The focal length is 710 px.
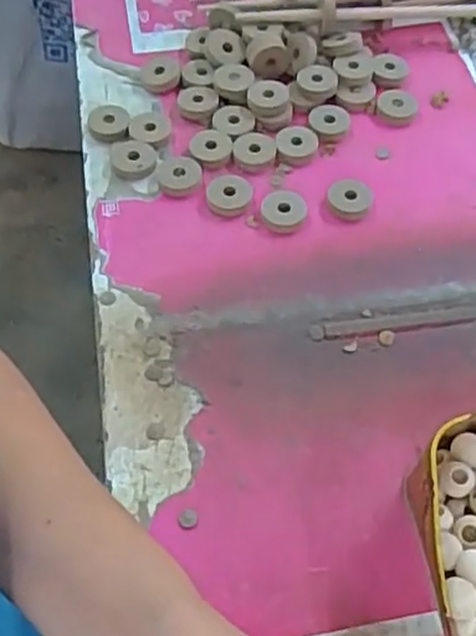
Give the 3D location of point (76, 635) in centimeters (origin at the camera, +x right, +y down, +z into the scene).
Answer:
(-6.6, 12.9, 29.4)

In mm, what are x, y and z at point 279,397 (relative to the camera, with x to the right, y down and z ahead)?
(27, 51, 458)

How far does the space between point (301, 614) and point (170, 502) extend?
98 mm

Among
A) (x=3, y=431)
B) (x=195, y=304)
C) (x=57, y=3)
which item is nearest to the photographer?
(x=3, y=431)

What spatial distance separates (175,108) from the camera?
620mm

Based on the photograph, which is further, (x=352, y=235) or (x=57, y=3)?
(x=57, y=3)

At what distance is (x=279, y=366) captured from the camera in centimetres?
47.2

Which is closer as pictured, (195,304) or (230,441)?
(230,441)

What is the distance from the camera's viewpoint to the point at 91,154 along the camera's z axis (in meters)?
0.588

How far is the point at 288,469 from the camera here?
43.1cm

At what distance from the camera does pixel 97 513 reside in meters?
0.314

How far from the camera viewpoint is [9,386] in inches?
13.83

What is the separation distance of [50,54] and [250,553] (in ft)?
3.461

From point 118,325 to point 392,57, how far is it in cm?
34.7

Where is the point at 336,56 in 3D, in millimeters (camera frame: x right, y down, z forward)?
(86, -229, 615)

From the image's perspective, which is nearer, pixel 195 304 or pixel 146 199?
pixel 195 304

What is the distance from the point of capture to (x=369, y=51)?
2.127 ft

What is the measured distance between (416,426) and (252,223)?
0.648ft

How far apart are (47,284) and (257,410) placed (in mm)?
974

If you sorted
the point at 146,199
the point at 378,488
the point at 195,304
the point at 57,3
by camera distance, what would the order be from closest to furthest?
the point at 378,488 → the point at 195,304 → the point at 146,199 → the point at 57,3

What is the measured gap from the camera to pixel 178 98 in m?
0.622

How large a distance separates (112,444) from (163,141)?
0.872 ft

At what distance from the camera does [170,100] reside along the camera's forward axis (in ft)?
2.056
